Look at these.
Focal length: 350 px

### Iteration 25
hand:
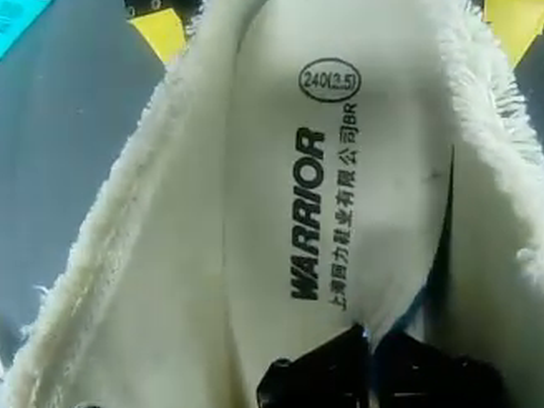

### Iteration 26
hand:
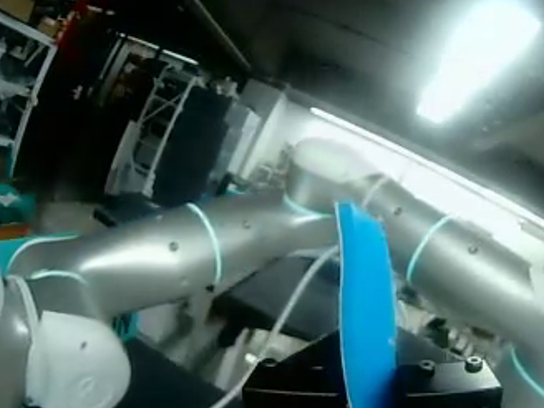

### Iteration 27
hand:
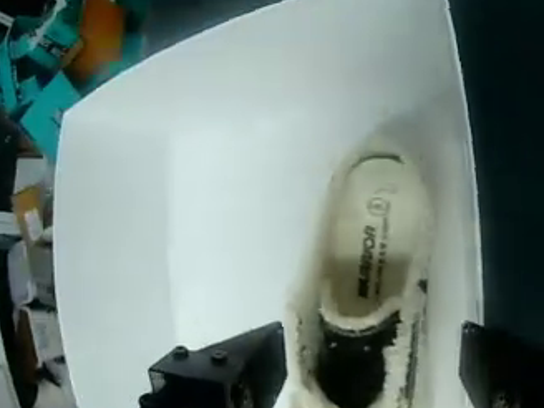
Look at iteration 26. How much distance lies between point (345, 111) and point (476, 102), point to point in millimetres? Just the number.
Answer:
2386
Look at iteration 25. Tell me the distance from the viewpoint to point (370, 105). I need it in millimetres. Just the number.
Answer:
85
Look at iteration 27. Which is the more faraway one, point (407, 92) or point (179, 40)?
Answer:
point (179, 40)
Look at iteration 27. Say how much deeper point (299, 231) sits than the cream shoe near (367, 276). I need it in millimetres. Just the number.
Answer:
53
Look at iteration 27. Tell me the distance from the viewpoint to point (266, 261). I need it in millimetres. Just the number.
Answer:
300
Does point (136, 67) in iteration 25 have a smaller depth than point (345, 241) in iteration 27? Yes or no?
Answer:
yes
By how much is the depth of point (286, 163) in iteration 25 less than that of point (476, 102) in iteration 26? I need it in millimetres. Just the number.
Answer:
3547
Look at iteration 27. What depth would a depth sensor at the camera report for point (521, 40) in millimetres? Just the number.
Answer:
207
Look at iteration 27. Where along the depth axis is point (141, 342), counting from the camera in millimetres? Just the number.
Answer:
317
